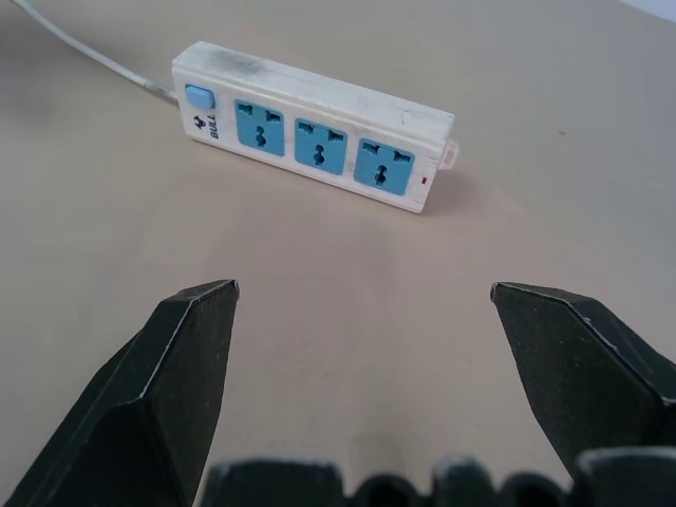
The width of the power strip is 6 cm.
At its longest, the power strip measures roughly 19 cm.
